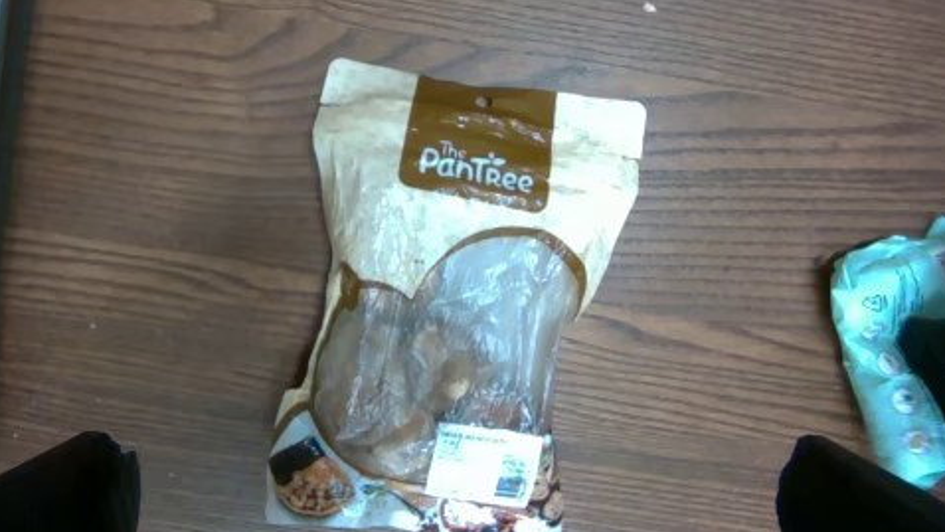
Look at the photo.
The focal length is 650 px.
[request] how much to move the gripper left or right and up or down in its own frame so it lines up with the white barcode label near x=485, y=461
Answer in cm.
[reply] right by 2.0 centimeters, down by 14.7 centimeters
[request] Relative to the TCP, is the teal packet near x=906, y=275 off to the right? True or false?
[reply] true
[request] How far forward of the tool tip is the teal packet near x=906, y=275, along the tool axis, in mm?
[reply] 211 millimeters
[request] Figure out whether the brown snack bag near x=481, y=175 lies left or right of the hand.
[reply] right
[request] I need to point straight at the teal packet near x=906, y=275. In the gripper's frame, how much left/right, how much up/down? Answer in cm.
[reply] right by 23.4 centimeters, down by 8.2 centimeters
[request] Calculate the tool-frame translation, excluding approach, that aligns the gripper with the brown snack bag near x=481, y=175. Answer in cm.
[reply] right by 1.8 centimeters, down by 2.9 centimeters
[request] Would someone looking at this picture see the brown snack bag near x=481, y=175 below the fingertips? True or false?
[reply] false
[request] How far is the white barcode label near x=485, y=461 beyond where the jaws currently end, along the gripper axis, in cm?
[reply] 15.1 centimeters
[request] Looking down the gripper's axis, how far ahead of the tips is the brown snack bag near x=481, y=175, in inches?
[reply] 8.3 inches
